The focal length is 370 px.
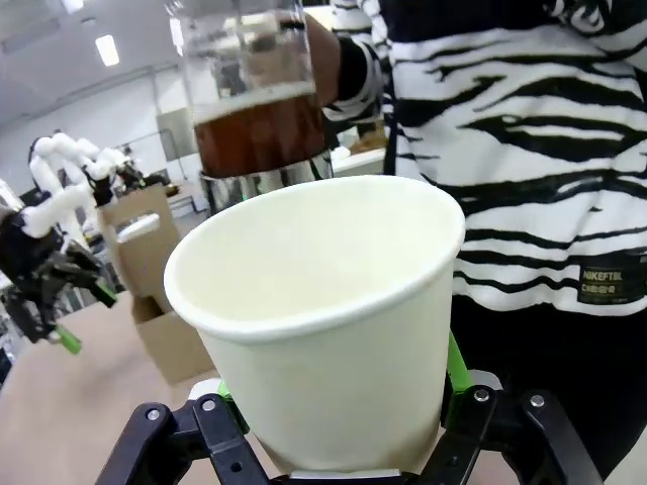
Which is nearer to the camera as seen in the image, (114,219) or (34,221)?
(34,221)

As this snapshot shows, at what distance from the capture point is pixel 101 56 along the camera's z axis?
11.501ft

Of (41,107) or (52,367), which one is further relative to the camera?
(41,107)

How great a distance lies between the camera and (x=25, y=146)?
14.602 ft

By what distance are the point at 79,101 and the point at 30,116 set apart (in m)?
0.920

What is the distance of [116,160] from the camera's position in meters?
1.904

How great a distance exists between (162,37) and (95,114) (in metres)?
2.115

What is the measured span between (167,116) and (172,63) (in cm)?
94.4

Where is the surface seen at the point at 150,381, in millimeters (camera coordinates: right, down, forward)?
(-224, 170, 421)

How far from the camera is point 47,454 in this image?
11.82 inches

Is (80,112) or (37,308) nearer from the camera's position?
(37,308)

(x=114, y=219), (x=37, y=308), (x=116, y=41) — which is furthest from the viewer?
(x=116, y=41)

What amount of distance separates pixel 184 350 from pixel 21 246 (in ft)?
0.749

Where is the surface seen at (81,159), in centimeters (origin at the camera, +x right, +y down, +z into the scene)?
(-150.2, -56.5, 190.1)

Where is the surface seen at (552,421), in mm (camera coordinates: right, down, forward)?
(61, 45, 76)

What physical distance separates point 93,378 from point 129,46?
15.334ft

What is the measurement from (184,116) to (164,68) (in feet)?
3.160

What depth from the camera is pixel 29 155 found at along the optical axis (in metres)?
1.533

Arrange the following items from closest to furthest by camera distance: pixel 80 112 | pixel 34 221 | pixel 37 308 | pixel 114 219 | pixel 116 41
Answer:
pixel 34 221 → pixel 37 308 → pixel 114 219 → pixel 116 41 → pixel 80 112

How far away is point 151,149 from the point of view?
5537mm

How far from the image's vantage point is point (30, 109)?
408.4cm

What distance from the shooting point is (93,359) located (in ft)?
1.627

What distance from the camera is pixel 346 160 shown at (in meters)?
1.705
